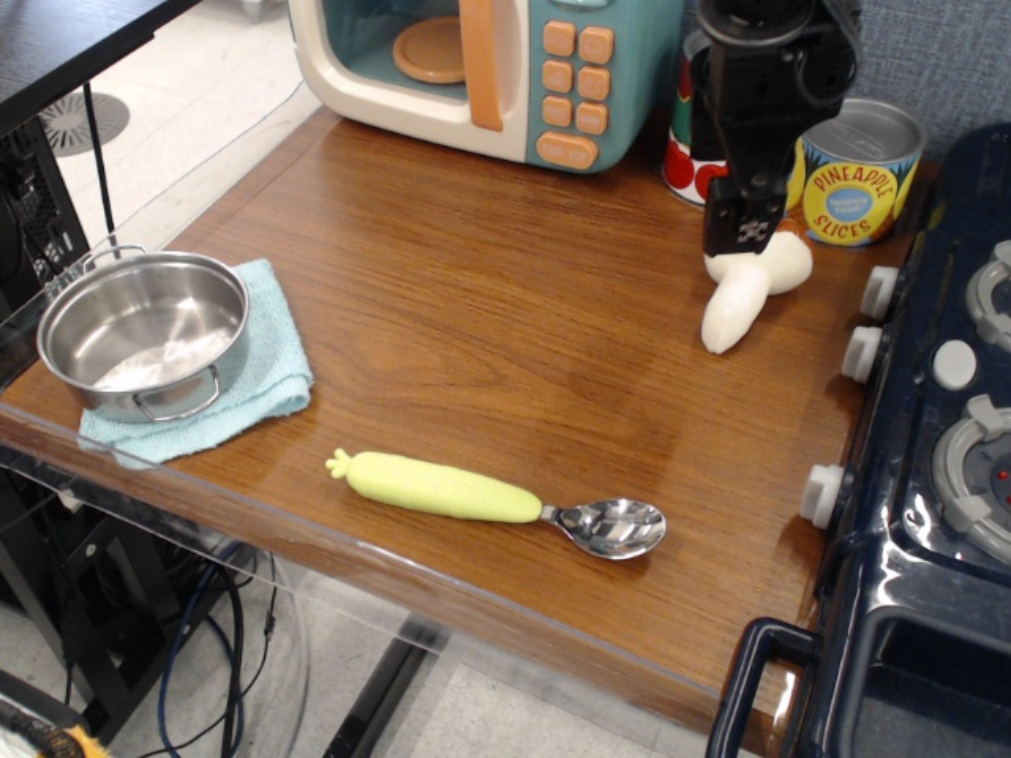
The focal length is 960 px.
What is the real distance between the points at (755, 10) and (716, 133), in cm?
11.0
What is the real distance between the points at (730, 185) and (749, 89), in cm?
3.7
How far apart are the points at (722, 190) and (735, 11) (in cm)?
6.9
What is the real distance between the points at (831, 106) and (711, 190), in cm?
5.3
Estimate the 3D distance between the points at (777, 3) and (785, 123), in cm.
5.9
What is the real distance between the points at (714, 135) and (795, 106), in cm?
7.4
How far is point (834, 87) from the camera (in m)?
0.356
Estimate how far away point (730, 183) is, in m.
0.376
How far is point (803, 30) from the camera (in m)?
0.332
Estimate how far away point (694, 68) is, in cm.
41.0
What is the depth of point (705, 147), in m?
0.443
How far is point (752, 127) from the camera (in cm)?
37.0
